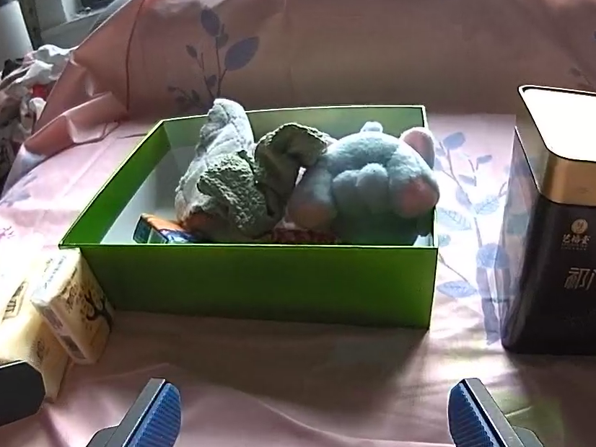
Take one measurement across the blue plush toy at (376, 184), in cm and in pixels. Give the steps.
True span ≈ 8.5 cm
Edges: (303, 176), (438, 192)
Span in pixels = √((438 − 303)² + (192 − 176)²) = 136 px
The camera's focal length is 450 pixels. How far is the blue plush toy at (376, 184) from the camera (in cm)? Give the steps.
Distance = focal length × true span / span in pixels = 450 × 8.5 / 136 = 28.1 cm
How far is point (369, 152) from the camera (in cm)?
27.9
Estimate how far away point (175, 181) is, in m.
0.472
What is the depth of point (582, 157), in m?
0.174
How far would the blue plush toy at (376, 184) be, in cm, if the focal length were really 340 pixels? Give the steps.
Distance = focal length × true span / span in pixels = 340 × 8.5 / 136 = 21.2 cm
